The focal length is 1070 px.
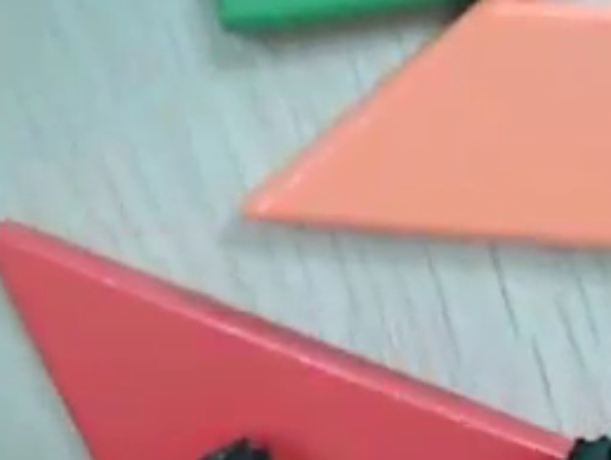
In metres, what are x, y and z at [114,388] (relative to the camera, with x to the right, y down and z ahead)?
(-0.023, 0.019, 0.129)

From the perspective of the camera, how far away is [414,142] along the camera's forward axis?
0.123m

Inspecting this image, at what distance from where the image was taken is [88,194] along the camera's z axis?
12.9 cm

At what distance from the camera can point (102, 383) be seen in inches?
5.09

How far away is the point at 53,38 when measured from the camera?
0.415 feet

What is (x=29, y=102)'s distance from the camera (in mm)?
128

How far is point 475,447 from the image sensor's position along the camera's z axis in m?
0.129

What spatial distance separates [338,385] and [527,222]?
0.030 metres

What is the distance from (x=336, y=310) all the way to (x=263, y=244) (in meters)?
0.012

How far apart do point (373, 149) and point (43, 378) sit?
5.0 centimetres

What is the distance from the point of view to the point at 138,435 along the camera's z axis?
5.15 inches

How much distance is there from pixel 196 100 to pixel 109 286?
0.079ft

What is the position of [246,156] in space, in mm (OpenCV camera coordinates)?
(-7, -9, 129)

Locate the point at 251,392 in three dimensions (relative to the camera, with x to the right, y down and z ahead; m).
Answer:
(-0.007, 0.020, 0.129)

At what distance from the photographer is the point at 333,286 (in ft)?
0.431

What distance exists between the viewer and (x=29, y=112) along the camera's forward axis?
12.8 cm

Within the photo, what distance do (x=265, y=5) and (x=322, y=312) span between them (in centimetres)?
3.7
